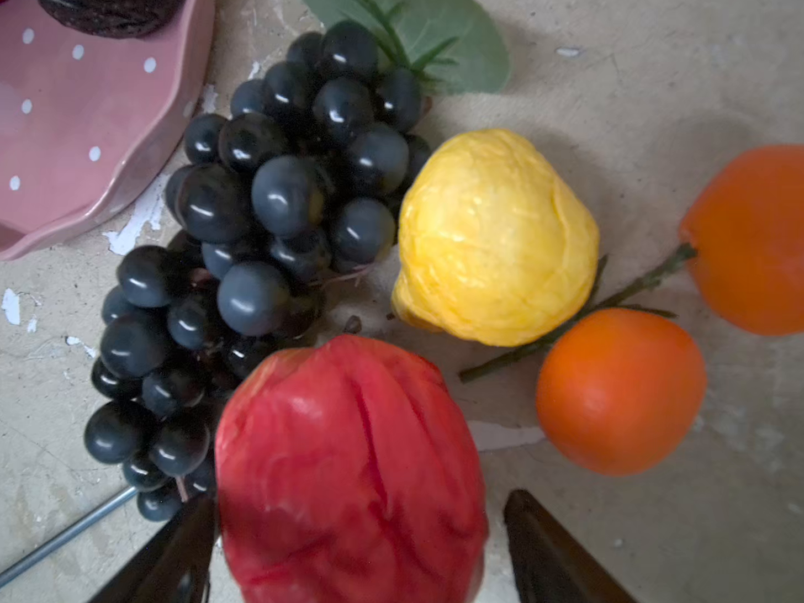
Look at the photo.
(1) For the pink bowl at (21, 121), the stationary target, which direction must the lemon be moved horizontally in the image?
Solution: left
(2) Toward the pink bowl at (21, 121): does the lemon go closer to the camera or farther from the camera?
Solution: farther
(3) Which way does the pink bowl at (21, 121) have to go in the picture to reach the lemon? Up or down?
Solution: down
